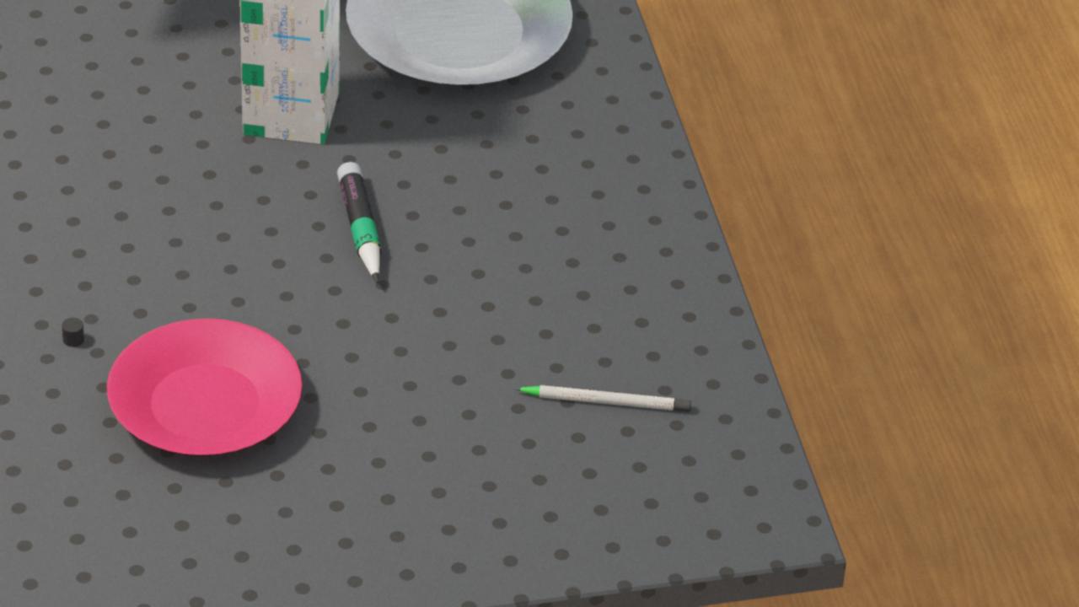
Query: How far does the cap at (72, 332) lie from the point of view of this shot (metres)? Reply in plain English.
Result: Looking through the camera, the cap at (72, 332) is about 2.68 m away.
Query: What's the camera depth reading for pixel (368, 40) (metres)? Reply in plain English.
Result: From the lens, pixel (368, 40) is about 2.94 m away.
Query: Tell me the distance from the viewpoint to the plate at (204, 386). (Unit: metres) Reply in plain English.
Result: The camera's distance to the plate at (204, 386) comes out to 2.66 m.
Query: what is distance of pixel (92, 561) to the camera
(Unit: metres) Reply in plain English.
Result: From the viewpoint of this photo, pixel (92, 561) is 2.53 m away.
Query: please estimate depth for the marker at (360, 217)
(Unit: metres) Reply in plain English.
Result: The marker at (360, 217) lies at roughly 2.78 m from the camera.
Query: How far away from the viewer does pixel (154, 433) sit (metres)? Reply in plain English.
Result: Pixel (154, 433) is at a depth of 2.61 m.
